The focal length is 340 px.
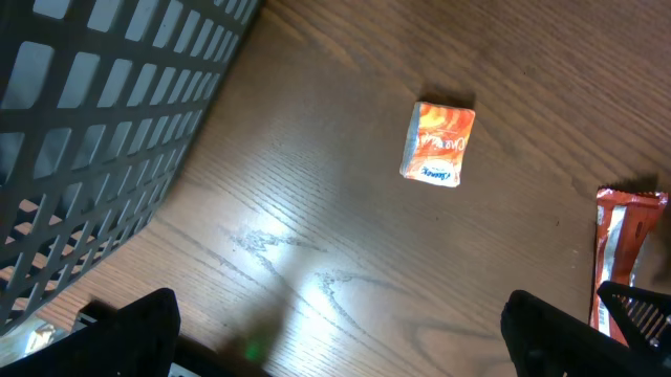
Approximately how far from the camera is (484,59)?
0.33 m

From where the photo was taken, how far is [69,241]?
221 mm

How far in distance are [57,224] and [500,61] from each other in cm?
37.0

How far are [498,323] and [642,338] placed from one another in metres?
0.14

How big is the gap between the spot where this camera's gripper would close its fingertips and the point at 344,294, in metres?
0.31

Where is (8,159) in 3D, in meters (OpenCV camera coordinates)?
(-0.131, -0.012, 0.134)

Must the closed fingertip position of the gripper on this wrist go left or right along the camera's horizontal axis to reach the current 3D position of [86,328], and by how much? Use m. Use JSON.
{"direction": "left", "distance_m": 0.052}

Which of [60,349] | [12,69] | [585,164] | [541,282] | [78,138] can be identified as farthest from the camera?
[541,282]

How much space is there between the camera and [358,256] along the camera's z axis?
379 millimetres

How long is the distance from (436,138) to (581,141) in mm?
152

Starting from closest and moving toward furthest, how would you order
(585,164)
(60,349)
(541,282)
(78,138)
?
(60,349)
(78,138)
(585,164)
(541,282)

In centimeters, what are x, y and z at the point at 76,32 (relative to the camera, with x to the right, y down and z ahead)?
(-10.2, -6.1, 13.1)

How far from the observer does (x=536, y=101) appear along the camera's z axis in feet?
1.08

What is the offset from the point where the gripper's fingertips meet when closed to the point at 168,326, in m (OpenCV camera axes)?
(-0.048, 0.006, 0.002)

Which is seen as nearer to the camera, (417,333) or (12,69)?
(12,69)

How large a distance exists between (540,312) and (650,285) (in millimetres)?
410

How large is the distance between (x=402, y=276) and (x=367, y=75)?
0.719ft

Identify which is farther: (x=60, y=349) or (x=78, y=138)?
(x=78, y=138)

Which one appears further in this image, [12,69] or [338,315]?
[338,315]

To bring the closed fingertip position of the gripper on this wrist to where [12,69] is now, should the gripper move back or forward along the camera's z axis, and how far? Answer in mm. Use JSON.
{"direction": "forward", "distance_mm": 18}

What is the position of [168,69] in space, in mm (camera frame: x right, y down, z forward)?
(-109, -76, 216)

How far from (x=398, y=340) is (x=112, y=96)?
37.0cm

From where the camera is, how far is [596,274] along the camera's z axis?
0.36 m

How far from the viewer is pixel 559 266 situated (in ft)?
1.20

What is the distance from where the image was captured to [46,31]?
0.12 meters

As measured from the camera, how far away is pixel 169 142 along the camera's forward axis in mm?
287

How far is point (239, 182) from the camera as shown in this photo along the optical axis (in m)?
0.37
